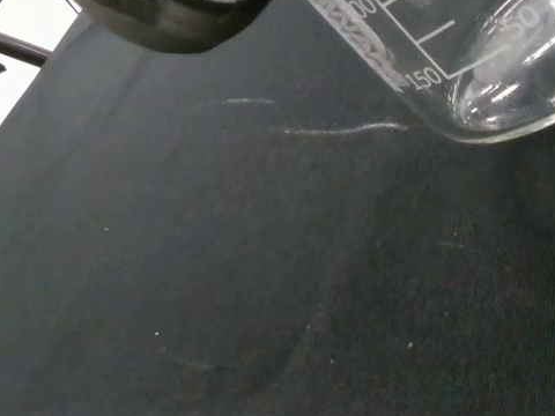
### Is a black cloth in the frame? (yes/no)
Yes.

